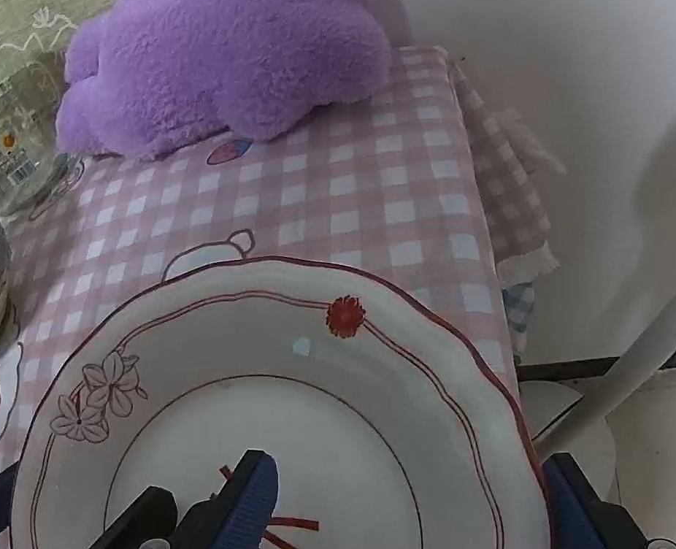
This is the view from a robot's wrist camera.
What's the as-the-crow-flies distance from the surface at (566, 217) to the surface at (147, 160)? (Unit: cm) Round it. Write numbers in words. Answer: Forty centimetres.
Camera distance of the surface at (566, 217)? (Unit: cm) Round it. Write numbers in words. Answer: Forty-three centimetres.
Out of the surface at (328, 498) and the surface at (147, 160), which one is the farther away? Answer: The surface at (147, 160).
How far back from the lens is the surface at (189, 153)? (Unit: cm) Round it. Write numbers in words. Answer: Twenty-six centimetres.
